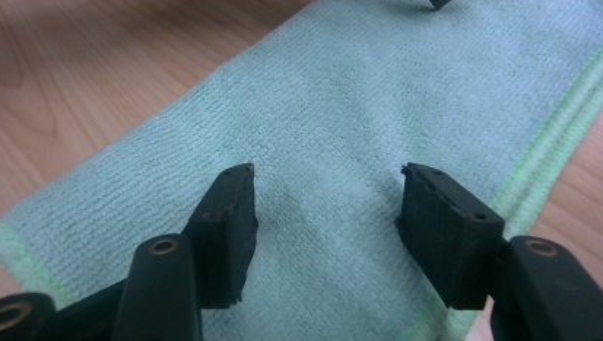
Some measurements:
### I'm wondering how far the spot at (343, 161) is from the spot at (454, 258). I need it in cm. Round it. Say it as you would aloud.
Five centimetres

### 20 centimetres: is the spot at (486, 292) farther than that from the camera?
No

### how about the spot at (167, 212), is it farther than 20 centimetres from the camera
No

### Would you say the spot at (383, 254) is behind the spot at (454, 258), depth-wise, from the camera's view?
Yes

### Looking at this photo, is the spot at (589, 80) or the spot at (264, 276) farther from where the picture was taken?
The spot at (589, 80)

